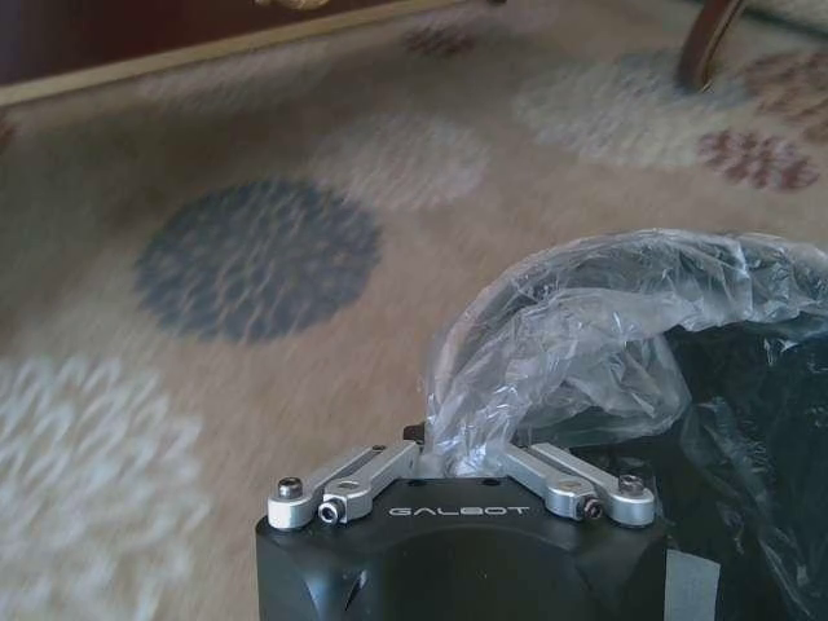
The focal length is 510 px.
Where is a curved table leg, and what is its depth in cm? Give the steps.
Location: (696, 54)
Endpoints: (689, 32), (720, 46)
Apparent span = sqrt((720 - 689)**2 + (46 - 32)**2) = 34 px
Physical span ~ 7.2 cm
Distance from the camera = focal length * physical span / apparent span = 510 * 7.2 / 34 = 108.0 cm
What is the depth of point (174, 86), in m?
1.157
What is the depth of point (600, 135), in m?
1.029
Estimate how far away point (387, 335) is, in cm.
67.8
